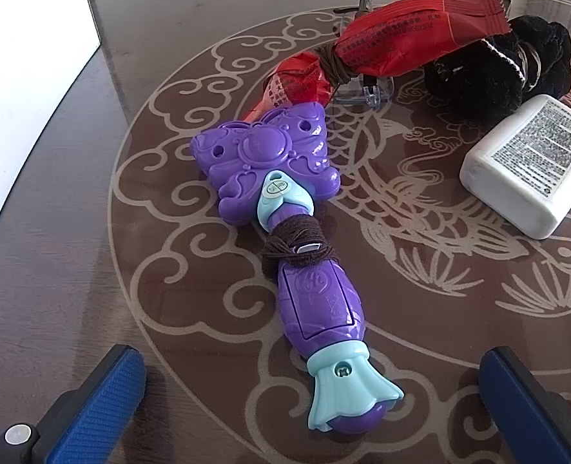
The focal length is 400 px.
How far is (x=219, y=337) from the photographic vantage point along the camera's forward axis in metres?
0.120

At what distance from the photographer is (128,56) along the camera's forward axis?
0.239 metres

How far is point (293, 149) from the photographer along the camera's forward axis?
0.459ft

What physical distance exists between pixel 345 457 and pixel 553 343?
0.262 ft

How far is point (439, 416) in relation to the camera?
10.0 cm

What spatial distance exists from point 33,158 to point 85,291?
0.330ft

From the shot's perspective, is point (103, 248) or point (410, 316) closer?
point (410, 316)

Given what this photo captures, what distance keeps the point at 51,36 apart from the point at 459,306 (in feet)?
0.837

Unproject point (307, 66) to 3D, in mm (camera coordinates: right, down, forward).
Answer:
(8, -69, 154)

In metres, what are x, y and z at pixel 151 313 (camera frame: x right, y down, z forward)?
(-0.045, 0.027, 0.126)

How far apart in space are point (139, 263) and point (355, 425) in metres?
0.093

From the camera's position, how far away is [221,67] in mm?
215

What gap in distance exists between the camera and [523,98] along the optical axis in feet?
0.536

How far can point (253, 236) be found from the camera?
0.466 ft

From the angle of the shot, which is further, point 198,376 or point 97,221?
point 97,221

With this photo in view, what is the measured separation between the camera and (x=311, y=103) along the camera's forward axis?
15.3 centimetres

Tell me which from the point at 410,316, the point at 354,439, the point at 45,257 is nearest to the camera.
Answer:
the point at 354,439

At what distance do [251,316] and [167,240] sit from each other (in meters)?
0.045

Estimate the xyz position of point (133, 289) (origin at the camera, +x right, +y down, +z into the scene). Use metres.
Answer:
(-0.053, 0.020, 0.131)

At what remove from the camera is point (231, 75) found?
0.209m

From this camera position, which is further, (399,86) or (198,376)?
(399,86)

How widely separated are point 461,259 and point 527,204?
0.110 ft

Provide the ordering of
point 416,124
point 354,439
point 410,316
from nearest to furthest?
point 354,439, point 410,316, point 416,124
